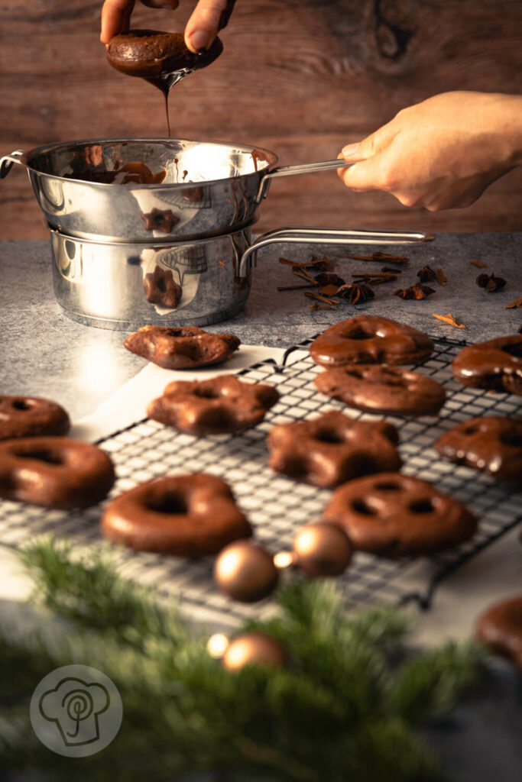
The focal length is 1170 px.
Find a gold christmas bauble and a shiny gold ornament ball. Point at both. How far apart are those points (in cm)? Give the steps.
Gold christmas bauble: pixel (246, 572), depth ~ 56.7 cm
Shiny gold ornament ball: pixel (254, 652), depth ~ 52.5 cm
Offset across the image ~ 3.0 cm
Depth offset = 56.7 - 52.5 = 4.2 cm
Straight-line distance = sqrt(offset across the image**2 + depth offset**2) = sqrt(3.0**2 + 4.2**2) = 5.2 cm
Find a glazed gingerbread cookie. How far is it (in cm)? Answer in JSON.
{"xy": [399, 516], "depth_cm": 61.6}
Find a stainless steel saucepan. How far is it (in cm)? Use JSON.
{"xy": [176, 267], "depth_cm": 87.2}
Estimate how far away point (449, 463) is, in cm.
69.7
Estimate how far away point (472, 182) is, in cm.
91.8
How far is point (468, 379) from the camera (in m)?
0.78
